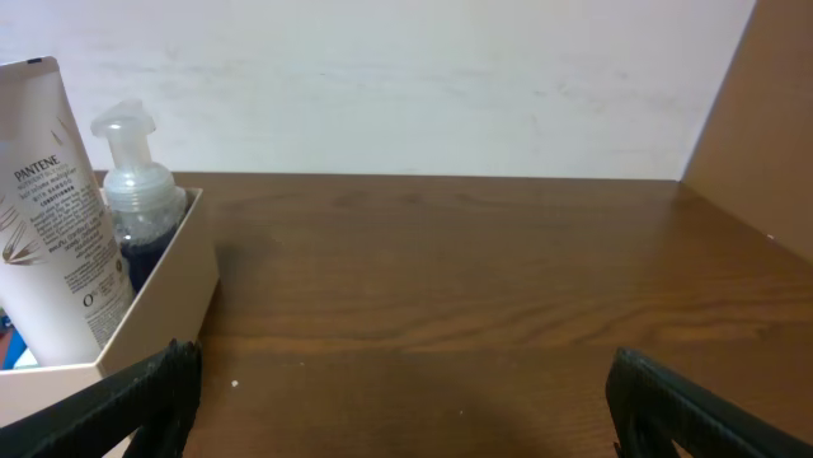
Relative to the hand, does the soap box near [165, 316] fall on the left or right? left
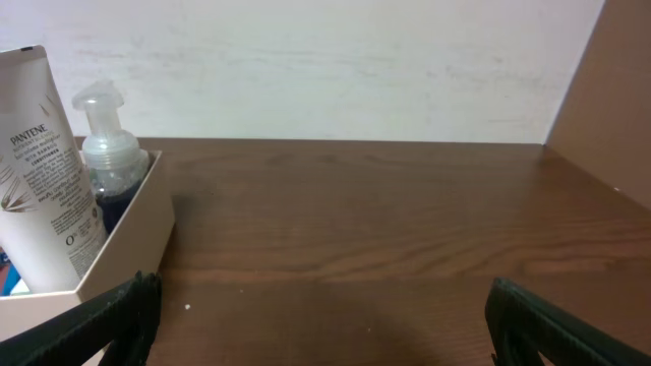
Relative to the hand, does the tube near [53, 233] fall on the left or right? left
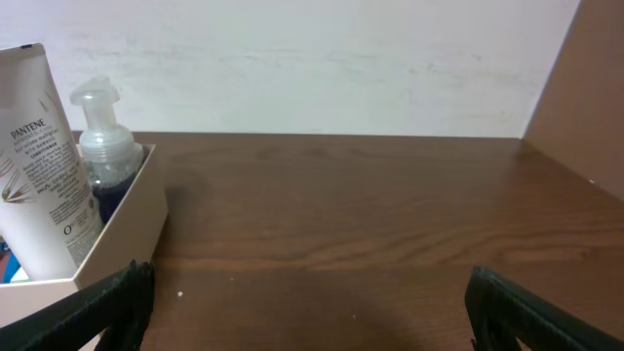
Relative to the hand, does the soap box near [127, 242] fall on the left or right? left
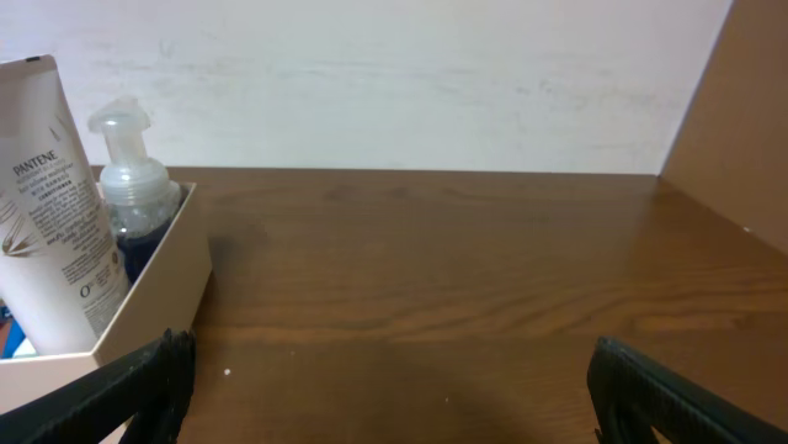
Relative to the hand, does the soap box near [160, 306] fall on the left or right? left
